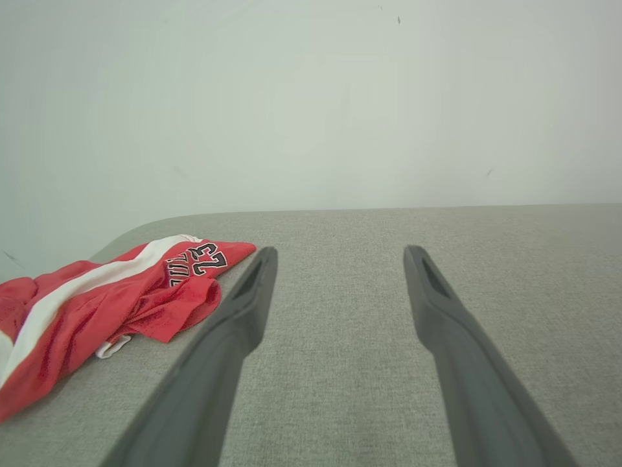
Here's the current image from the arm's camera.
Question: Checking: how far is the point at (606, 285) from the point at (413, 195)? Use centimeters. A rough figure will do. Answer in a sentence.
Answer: In the real scene, the point at (606, 285) and the point at (413, 195) are separated by 37 centimetres, point to point.

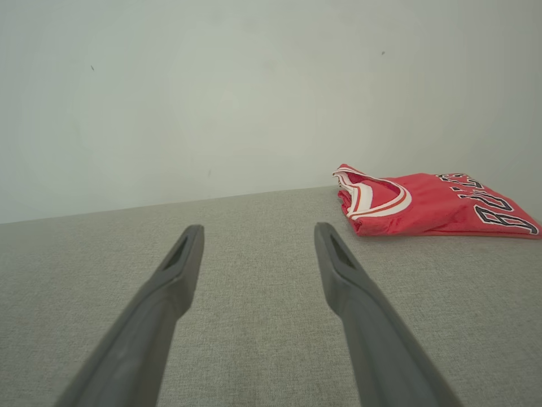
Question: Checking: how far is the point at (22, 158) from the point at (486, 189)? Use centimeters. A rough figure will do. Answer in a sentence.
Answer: In the real scene, the point at (22, 158) and the point at (486, 189) are separated by 89 centimetres, point to point.

